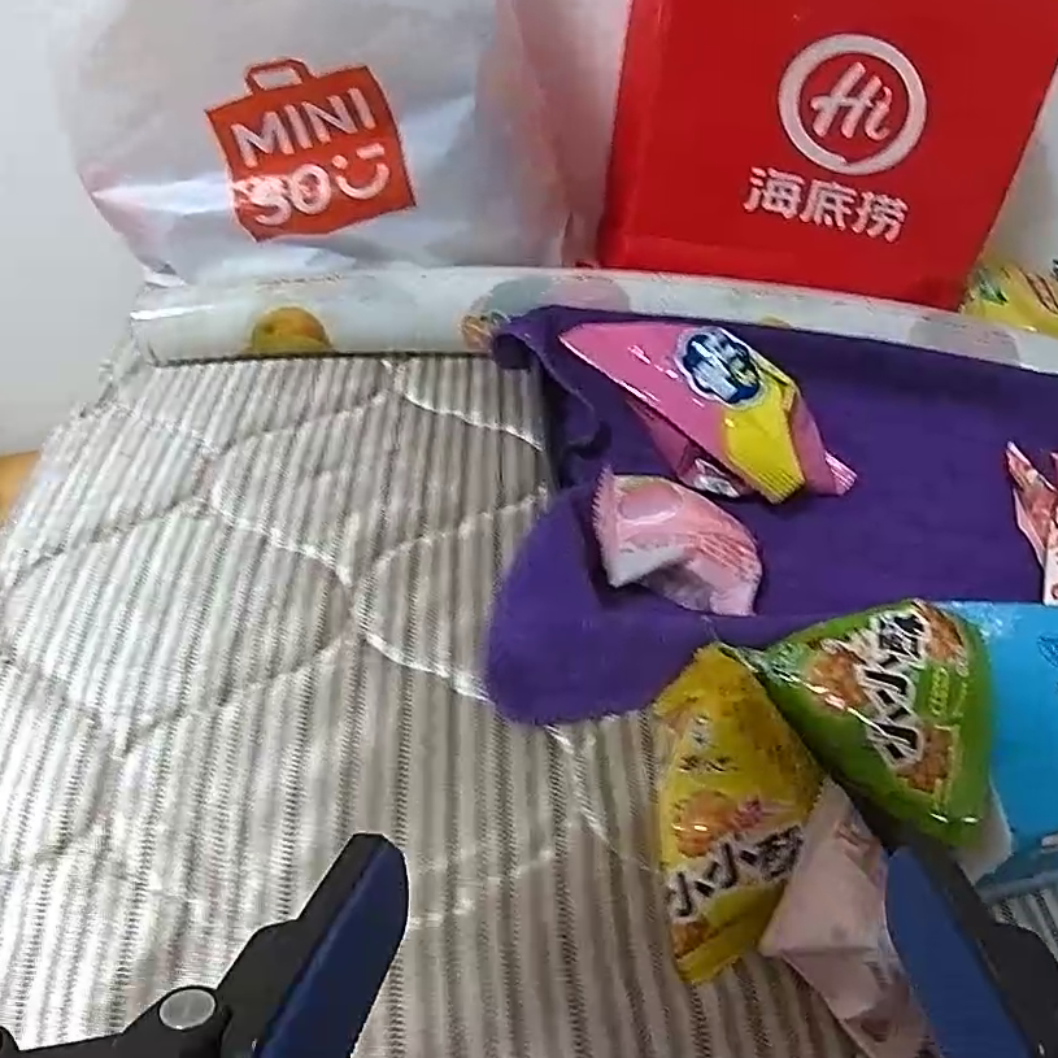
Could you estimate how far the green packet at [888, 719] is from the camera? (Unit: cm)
20.2 cm
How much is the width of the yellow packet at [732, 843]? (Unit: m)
0.042 m
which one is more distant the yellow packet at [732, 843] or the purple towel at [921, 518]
the purple towel
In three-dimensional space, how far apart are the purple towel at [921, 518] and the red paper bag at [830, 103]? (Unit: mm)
235 mm
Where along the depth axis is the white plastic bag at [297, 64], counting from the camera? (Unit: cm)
25.9 cm
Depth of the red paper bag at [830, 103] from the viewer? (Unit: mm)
353 mm
